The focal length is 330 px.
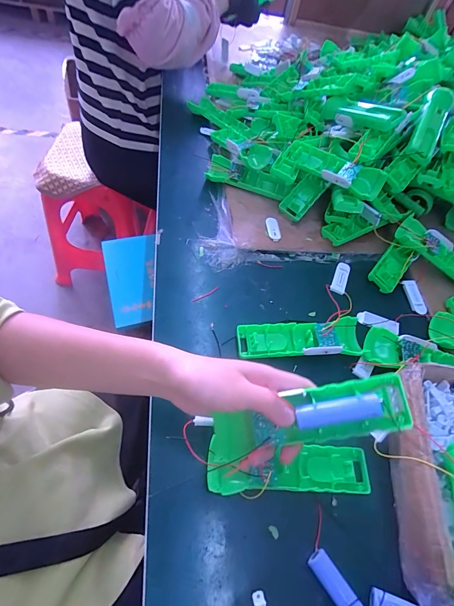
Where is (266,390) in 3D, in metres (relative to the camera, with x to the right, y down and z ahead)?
(0.031, 0.068, 0.256)

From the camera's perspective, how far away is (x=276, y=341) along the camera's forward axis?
41.9 centimetres

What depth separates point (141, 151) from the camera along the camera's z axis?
823 millimetres

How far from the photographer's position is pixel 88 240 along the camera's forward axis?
1413mm

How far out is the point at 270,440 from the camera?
10.61 inches

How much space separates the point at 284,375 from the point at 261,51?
1.001m

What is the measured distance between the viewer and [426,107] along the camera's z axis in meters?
0.550

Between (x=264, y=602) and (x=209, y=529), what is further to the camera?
(x=209, y=529)

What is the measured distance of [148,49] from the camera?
62.7 cm

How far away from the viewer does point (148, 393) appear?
31.0 cm

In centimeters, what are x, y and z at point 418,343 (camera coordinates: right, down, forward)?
(24.5, 5.2, 41.3)

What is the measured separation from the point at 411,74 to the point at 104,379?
732 mm

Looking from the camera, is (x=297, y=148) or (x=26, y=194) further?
(x=26, y=194)

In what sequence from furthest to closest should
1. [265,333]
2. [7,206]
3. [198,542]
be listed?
[7,206]
[265,333]
[198,542]

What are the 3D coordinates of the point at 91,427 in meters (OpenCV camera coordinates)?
(-0.181, 0.166, 0.449)

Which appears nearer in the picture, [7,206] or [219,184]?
[219,184]

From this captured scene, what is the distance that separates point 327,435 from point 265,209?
0.385 metres

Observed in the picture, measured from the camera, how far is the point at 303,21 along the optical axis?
123.0 centimetres

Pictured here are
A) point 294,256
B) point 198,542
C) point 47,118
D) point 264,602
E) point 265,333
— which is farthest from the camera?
point 47,118

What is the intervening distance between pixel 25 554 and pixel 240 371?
0.871 ft

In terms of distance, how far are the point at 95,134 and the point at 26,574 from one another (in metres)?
0.855

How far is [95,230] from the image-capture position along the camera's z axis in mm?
1457

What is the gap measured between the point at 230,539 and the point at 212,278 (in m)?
0.301
